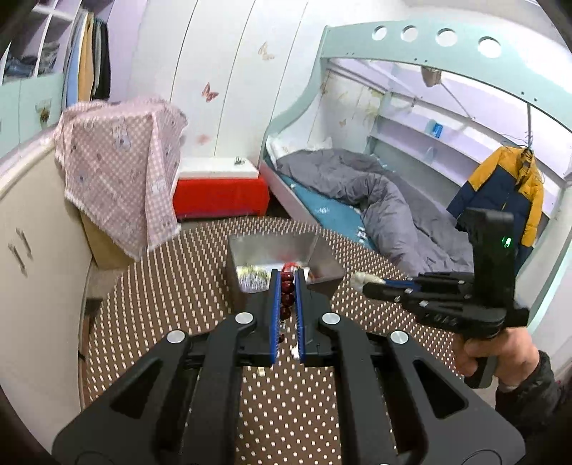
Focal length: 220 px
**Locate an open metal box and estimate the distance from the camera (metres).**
x=250, y=250, 0.317 m

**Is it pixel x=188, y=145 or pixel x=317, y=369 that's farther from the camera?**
pixel x=188, y=145

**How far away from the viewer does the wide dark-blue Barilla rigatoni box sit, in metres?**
not in frame

